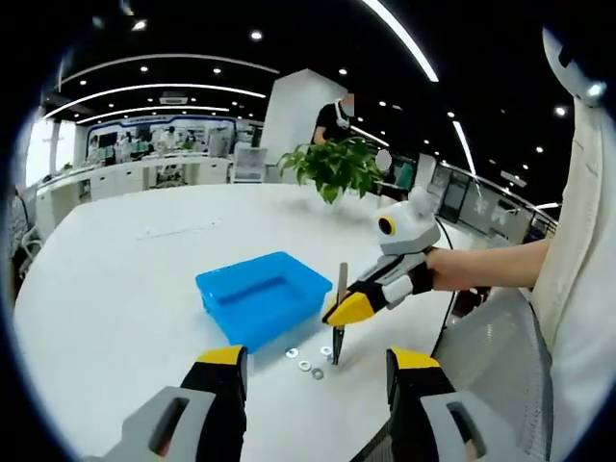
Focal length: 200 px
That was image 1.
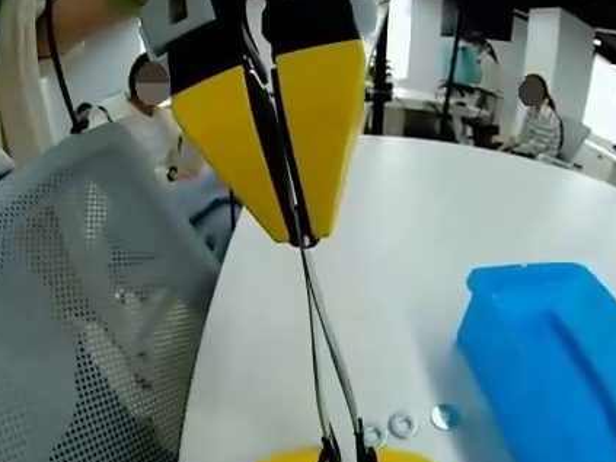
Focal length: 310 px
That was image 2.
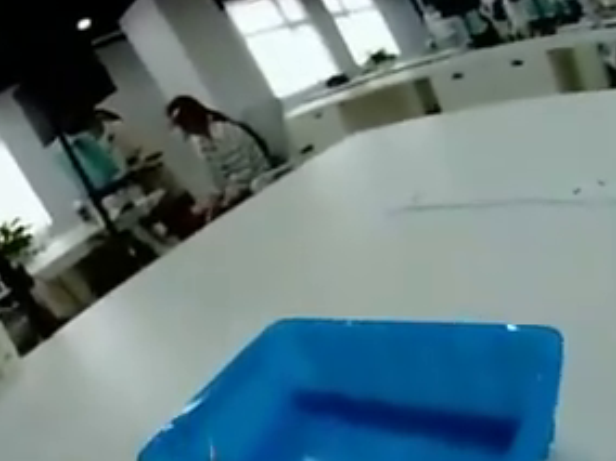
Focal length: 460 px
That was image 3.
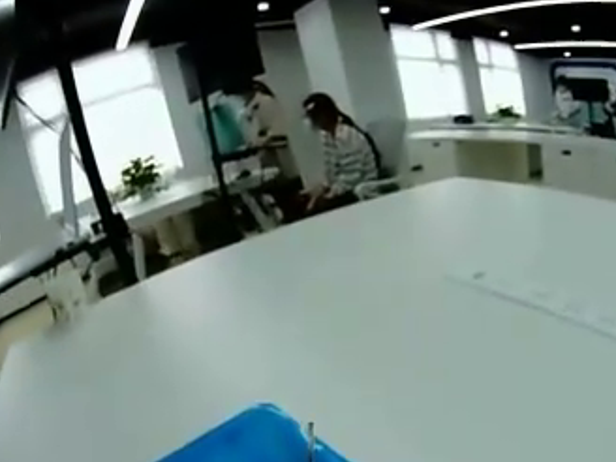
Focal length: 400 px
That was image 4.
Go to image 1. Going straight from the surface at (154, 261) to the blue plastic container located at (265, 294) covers 250 millimeters.
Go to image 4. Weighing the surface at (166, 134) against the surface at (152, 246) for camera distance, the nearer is the surface at (152, 246).
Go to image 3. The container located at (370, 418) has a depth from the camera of 229 millimeters.
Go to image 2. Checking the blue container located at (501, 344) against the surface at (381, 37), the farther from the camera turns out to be the surface at (381, 37).
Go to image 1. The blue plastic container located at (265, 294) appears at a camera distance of 320 millimeters.
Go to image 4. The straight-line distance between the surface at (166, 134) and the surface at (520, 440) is 4420 millimeters.
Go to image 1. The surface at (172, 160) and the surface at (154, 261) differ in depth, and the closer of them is the surface at (154, 261).
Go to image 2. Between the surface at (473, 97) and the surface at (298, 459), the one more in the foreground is the surface at (298, 459).
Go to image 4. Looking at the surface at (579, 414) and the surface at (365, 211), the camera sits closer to the surface at (579, 414).
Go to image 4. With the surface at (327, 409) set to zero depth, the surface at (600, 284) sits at 103 millimeters.
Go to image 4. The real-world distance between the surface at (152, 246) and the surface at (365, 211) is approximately 2408 millimeters.
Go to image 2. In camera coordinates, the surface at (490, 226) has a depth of 316 millimeters.
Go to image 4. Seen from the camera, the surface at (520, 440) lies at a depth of 197 millimeters.
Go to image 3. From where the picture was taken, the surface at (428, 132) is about 882 millimeters away.
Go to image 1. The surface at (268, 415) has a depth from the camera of 152 millimeters.
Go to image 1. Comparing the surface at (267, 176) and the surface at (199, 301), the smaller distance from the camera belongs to the surface at (199, 301).
